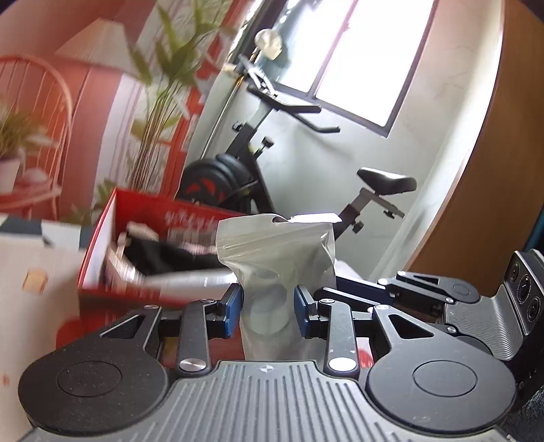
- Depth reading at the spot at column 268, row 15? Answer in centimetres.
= 134.0
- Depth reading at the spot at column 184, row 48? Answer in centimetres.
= 64.6
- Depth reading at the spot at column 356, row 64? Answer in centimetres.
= 123.2
